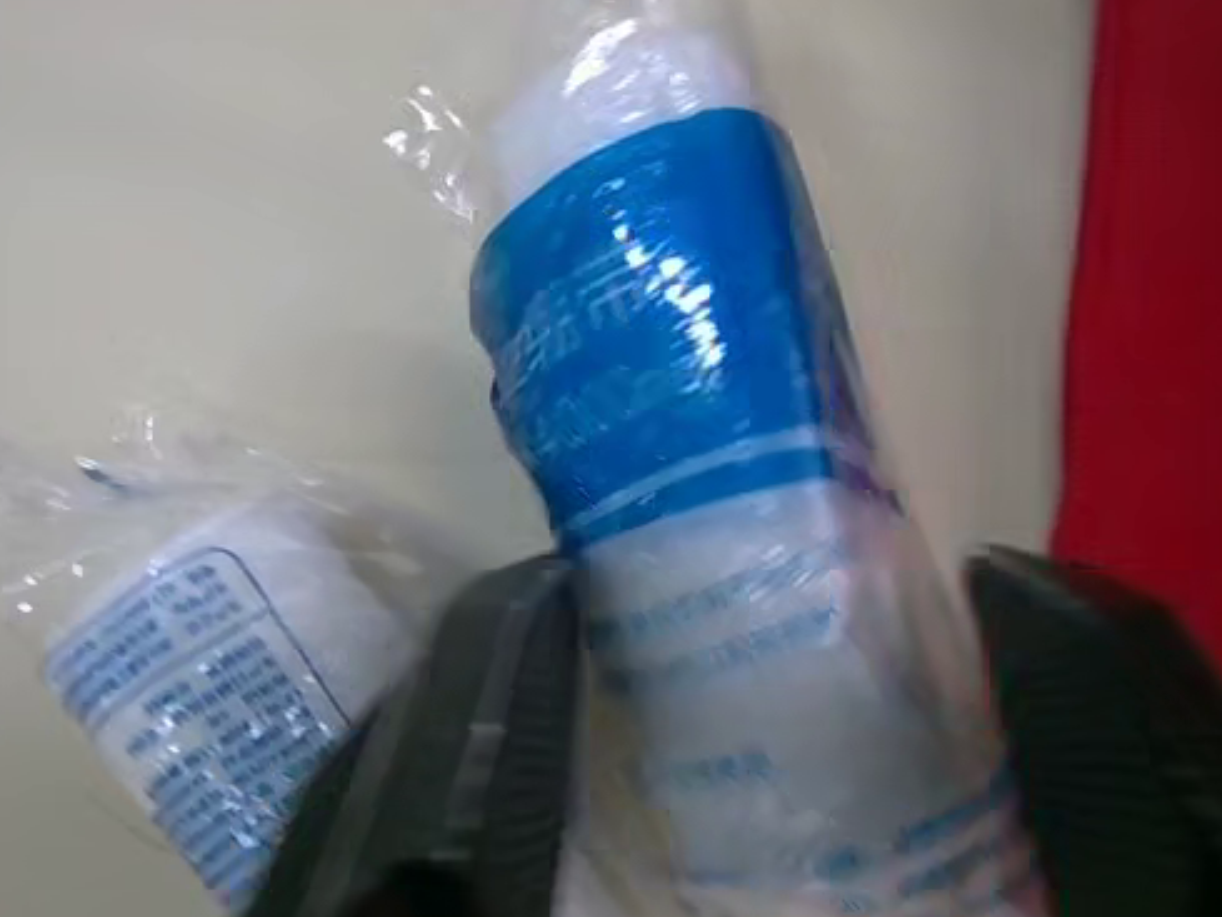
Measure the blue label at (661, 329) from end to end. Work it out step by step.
Real size ≈ 3.5 cm
Opposite edges: (615, 145), (705, 504)
Apparent size = √((705 - 615)² + (504 - 145)²) = 370 px
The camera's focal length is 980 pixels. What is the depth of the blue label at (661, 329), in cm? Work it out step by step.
Distance = focal length · real size / apparent size = 980 · 3.5 / 370 = 9.3 cm
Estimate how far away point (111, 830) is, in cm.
9.8
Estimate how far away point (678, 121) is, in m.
0.093
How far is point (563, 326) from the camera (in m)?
0.096
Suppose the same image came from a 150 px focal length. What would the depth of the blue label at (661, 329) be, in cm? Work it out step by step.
Distance = focal length · real size / apparent size = 150 · 3.5 / 370 = 1.4 cm
